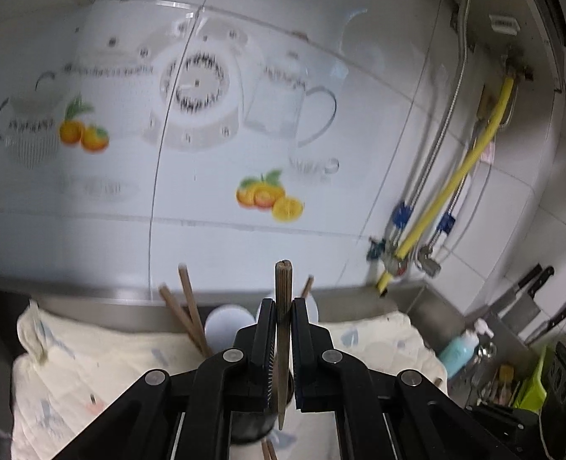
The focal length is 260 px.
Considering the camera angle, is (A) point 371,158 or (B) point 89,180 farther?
(A) point 371,158

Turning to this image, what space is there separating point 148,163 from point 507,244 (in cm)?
69.1

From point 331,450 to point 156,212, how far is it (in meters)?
0.409

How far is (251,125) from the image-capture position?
0.274m

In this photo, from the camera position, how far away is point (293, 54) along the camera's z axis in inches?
9.70

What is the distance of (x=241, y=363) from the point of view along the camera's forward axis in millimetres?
79

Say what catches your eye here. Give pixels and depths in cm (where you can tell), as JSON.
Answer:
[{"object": "black utensil holder", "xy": [250, 428], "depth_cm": 23.6}, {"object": "green rack", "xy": [536, 378]}, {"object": "wooden chopstick", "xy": [282, 323], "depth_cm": 12.1}]

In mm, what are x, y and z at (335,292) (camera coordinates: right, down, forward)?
(99, 116, 466)

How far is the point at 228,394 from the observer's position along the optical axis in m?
0.069

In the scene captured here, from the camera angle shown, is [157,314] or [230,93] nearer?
[230,93]

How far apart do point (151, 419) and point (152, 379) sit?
0.018 meters

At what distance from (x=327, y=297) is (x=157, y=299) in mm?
284

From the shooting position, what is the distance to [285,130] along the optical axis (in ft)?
0.962

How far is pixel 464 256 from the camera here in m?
0.525

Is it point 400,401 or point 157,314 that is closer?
point 400,401

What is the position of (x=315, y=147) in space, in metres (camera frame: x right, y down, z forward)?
(0.041, -0.106, 0.319)

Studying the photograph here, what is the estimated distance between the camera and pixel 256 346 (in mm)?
88

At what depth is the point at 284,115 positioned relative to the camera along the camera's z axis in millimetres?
283
